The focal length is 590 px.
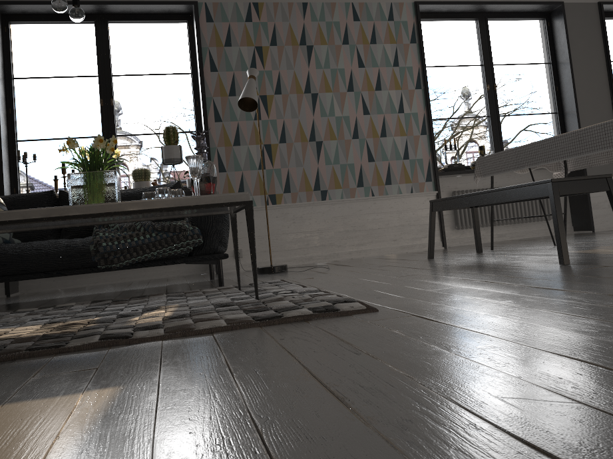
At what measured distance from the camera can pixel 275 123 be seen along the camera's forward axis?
225 inches

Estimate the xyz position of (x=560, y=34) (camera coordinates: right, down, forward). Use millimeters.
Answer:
(2902, -2218, 6541)

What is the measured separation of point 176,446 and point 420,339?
777mm

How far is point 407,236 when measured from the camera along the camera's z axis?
19.6 ft

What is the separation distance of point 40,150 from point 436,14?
3255cm

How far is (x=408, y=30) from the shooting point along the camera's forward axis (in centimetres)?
607

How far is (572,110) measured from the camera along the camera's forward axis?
21.3 ft

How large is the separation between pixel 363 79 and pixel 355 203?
1280 millimetres

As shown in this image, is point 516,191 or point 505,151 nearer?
point 516,191

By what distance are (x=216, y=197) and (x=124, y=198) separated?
1.90 m

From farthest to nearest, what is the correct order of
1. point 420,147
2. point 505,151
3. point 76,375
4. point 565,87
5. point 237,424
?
point 565,87 → point 420,147 → point 505,151 → point 76,375 → point 237,424

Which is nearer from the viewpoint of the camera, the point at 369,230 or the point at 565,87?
the point at 369,230

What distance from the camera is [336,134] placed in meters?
5.86

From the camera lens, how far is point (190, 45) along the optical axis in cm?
574

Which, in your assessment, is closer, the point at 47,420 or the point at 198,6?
the point at 47,420

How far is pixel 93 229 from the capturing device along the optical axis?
423cm

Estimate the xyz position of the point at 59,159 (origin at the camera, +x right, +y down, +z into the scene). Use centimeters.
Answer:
(-1440, -407, 3432)

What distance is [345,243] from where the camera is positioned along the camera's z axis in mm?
5840

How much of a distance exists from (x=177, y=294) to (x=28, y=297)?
2.02 m

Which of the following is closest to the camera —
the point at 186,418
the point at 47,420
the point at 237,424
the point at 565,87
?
the point at 237,424

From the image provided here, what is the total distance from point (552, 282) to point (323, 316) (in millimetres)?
1009

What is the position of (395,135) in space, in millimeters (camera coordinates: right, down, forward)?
(918, -969, 5998)

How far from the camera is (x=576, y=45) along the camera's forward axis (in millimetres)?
6523
